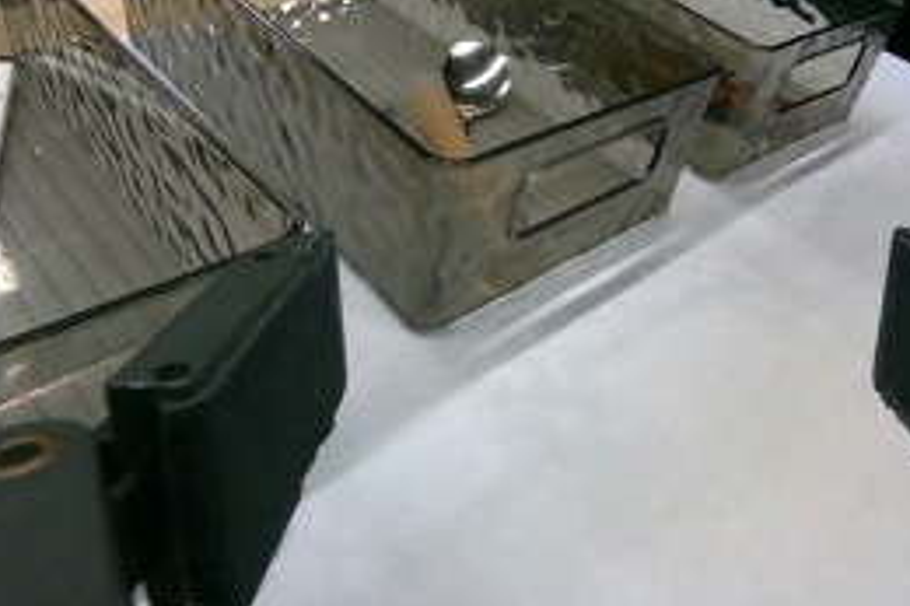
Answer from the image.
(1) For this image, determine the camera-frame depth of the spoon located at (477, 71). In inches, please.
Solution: Approx. 14.8in
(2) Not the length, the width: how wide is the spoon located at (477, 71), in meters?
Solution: Approx. 0.031m
